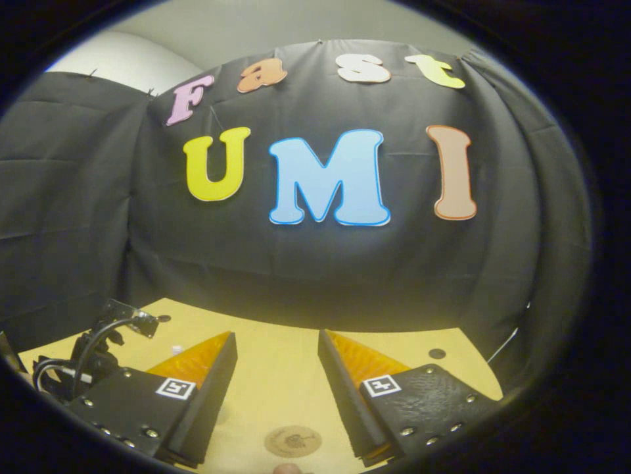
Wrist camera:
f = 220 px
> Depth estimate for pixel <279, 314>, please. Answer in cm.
65.2 centimetres.
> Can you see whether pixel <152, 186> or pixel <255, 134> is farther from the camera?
Pixel <152, 186>.
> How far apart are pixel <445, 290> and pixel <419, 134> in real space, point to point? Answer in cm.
51.5 centimetres.
